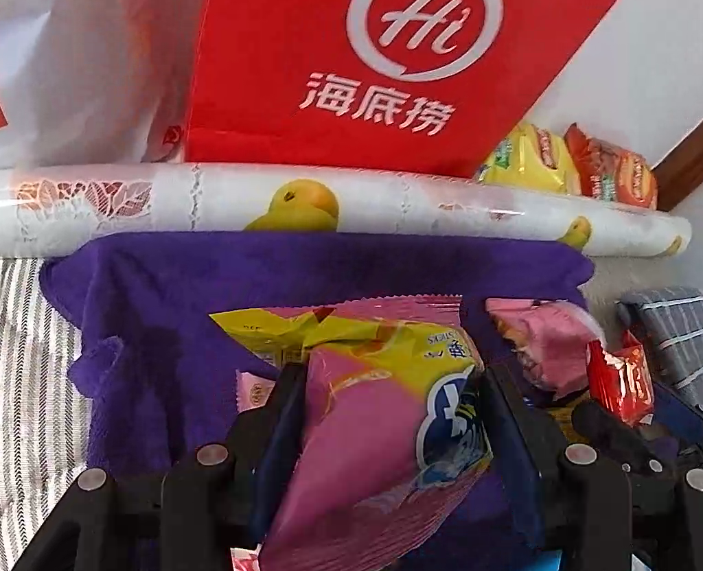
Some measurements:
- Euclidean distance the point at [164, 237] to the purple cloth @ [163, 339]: 5.2 centimeters
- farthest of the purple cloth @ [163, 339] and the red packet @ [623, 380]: the purple cloth
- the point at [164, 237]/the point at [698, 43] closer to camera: the point at [164, 237]
